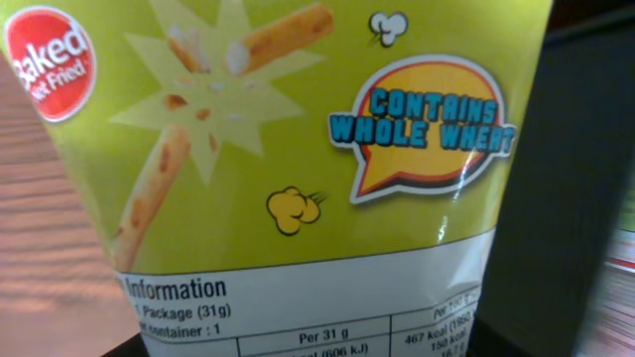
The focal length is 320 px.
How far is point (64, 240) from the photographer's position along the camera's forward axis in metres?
0.191

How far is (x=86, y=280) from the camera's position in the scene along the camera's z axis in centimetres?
19.6

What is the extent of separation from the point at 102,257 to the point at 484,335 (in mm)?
210

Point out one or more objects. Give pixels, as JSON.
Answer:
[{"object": "yellow-green carton", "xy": [297, 149]}]

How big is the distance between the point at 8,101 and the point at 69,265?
99 millimetres

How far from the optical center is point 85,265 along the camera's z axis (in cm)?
19.4

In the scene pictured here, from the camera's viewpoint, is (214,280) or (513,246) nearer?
(214,280)

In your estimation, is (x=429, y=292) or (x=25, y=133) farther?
(x=25, y=133)

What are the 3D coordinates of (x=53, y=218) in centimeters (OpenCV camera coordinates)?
(-15.7, 2.3, 18.8)

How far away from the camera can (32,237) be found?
19.1 cm

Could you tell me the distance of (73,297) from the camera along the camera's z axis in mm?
199

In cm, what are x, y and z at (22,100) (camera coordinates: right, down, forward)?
(-16.2, -4.3, 17.3)

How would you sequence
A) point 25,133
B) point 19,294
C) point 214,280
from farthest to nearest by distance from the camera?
point 19,294
point 25,133
point 214,280

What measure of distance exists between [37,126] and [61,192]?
3.9cm

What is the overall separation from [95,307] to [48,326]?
0.036 meters

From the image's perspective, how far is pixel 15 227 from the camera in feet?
0.624

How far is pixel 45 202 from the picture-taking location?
0.186 meters

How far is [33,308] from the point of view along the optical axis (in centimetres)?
20.2
